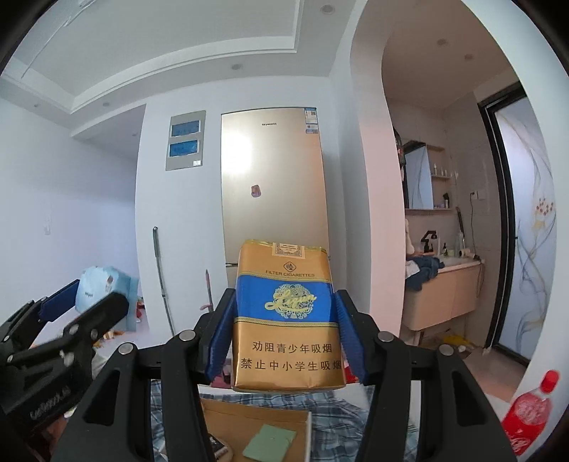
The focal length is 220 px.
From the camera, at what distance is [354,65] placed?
1045mm

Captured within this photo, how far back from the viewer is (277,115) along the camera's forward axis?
1.03 metres

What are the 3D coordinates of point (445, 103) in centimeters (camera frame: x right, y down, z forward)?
(160.2, -132.3, 140.7)

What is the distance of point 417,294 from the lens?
3.792ft

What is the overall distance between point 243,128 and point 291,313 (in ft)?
3.72

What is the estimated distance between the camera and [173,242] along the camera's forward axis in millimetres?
1553

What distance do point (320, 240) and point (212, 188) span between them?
945mm

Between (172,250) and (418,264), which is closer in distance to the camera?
(418,264)

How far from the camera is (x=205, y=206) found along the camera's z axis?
155.1 centimetres

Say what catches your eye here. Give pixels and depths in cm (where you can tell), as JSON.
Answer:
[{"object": "gold fridge", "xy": [270, 184], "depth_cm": 105.0}, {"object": "blue plaid cloth", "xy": [356, 405]}, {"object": "washroom counter", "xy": [447, 287], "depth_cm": 114.6}, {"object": "soft gold-and-blue cigarette pack", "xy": [287, 316], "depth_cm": 10.2}, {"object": "box", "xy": [231, 413], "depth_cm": 34.1}, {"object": "wipe pack", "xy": [94, 286]}]

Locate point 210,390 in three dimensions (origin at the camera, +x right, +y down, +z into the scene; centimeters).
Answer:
(-18.4, 38.4, 42.8)

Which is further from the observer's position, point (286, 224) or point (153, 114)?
point (153, 114)

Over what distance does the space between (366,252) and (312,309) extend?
3.948 feet

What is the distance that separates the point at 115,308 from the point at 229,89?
1.97 metres

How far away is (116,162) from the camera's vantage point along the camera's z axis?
8.030 feet

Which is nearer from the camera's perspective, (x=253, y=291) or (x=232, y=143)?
(x=253, y=291)

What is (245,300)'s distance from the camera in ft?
0.34

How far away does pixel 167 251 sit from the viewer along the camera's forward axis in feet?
5.10
